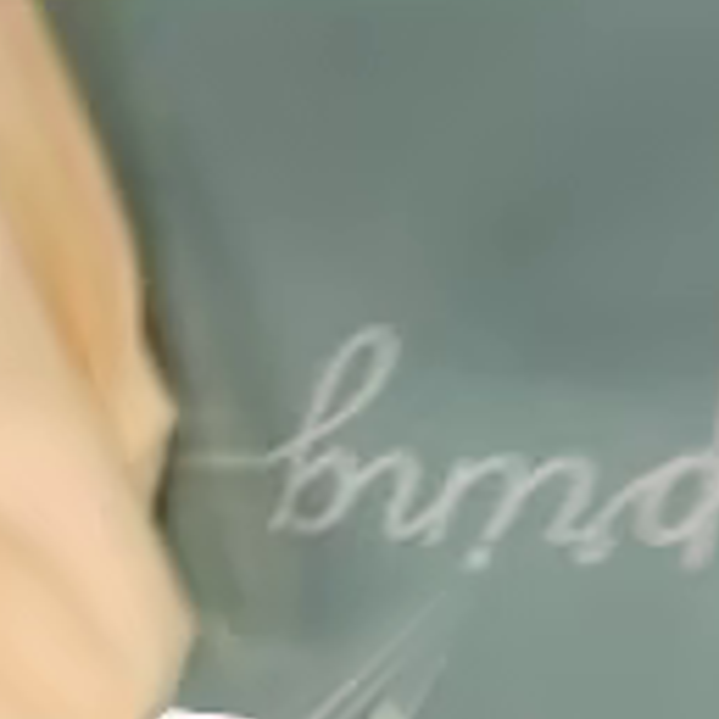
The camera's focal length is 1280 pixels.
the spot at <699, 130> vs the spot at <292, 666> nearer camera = the spot at <699, 130>
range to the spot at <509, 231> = 20.2 cm
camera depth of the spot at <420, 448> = 21.8 cm
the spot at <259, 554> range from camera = 23.9 cm
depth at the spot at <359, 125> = 20.8 cm
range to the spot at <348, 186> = 21.2 cm
